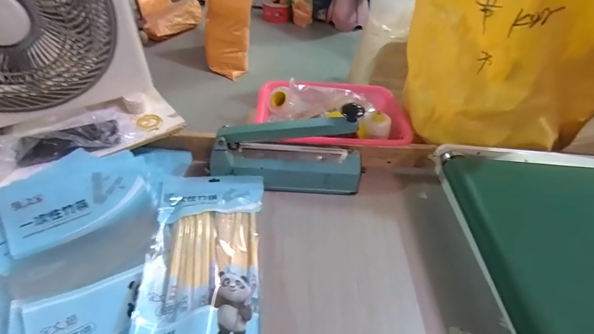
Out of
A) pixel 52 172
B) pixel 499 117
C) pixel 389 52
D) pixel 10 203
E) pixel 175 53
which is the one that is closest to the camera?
pixel 10 203

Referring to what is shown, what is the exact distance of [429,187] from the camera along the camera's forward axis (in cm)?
66.0

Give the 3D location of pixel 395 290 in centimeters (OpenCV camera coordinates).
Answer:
(16.3, 20.5, 48.8)

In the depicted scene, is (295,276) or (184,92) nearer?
(295,276)

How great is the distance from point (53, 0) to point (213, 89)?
1.67 metres

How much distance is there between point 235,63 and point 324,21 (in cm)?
120.1

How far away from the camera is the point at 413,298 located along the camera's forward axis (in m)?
0.48

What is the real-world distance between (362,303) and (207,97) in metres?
1.95

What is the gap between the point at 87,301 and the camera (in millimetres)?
417

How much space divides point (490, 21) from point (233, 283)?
0.59m

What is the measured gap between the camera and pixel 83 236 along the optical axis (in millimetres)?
475

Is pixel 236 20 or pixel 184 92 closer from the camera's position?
pixel 236 20

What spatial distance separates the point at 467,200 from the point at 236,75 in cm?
165.1

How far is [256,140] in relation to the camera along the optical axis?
57.7 centimetres

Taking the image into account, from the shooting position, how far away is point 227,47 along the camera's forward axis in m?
1.81

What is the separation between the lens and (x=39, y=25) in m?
0.49

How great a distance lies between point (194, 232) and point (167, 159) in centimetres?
21.8

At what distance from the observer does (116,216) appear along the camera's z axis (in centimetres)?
49.9

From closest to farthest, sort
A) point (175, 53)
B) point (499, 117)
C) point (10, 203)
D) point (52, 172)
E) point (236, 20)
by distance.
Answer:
point (10, 203), point (52, 172), point (499, 117), point (236, 20), point (175, 53)

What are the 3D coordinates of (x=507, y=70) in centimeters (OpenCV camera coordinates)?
(37.9, -17.4, 53.3)

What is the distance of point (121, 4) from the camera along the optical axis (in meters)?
0.55

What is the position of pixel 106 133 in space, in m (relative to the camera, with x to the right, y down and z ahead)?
(-0.367, -0.065, 0.569)

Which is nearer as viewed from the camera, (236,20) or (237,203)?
(237,203)
